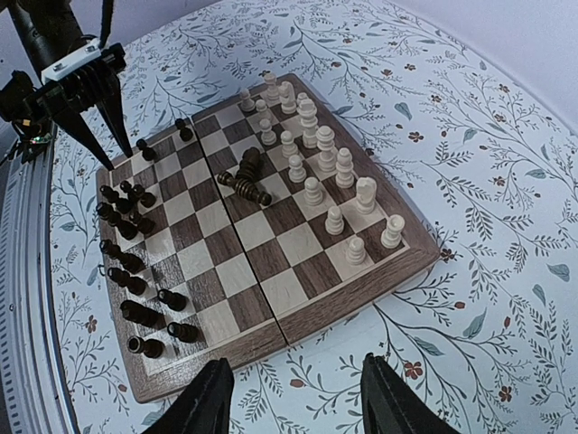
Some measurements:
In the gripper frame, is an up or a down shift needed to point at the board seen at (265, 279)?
Down
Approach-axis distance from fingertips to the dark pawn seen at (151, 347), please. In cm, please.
9 centimetres
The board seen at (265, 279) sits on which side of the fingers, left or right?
Left
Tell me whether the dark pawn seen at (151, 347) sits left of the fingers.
Yes
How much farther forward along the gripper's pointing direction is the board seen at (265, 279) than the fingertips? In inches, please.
5 inches
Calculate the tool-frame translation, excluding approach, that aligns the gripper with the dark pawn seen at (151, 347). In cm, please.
Left: 11 centimetres, down: 10 centimetres
